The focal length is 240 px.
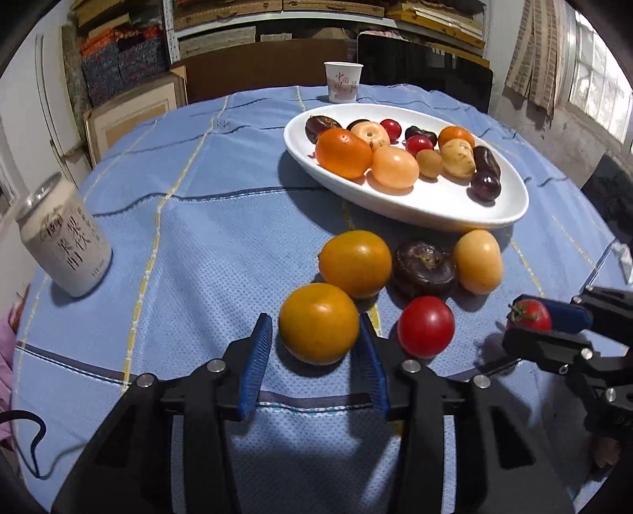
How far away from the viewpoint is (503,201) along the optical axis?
181 millimetres

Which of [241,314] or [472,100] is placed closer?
[241,314]

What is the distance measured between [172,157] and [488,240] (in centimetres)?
34.4

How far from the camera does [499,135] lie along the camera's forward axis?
1.111ft

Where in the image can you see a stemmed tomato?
(528, 314)

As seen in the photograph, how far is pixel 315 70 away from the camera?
0.959m

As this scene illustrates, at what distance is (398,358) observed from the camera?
0.271ft

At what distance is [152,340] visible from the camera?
0.118 m

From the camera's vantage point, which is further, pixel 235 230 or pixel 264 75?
pixel 264 75

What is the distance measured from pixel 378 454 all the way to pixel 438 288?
92 millimetres

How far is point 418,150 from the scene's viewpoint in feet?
0.686

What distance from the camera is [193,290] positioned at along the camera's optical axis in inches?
5.48

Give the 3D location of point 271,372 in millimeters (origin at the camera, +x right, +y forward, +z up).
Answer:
(-20, 110, -55)

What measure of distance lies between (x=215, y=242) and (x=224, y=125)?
0.852 feet

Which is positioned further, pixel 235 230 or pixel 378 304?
pixel 235 230

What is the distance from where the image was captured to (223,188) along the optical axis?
20.7 centimetres

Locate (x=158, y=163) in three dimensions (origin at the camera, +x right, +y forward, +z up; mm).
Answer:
(-201, 251, 126)

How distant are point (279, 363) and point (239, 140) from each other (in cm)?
27.0
